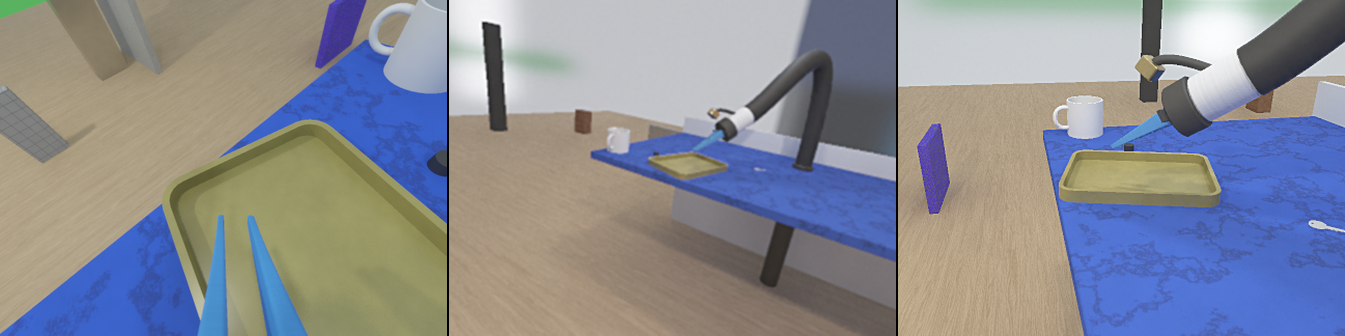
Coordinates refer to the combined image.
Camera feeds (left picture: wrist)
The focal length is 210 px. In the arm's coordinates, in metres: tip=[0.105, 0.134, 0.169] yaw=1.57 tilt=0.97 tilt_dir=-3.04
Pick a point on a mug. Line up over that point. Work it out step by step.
Mug: at (416, 47)
Spot straight below the gripper: (243, 252)
Offset right in the image ~ 0.212 m
Offset up in the image ~ 0.206 m
Image right, in the arm's axes = (cos(yaw), sin(yaw)) = (cos(1.57), sin(1.57)) = (0.001, 1.000)
Image up, in the arm's axes = (-sin(yaw), cos(yaw)) = (-1.000, 0.001)
Move = offset right * image right + offset up * image up = 0.212 * (0.001, 1.000) + 0.206 * (-1.000, 0.001) = (-0.206, 0.212) m
Target = tip + move = (0.105, 0.134) + (-0.206, 0.212) = (-0.101, 0.346) m
Length of the move = sqrt((-0.206)**2 + 0.212**2) = 0.296 m
Lined up already (within 0.02 m)? 0.296 >= 0.02, so no
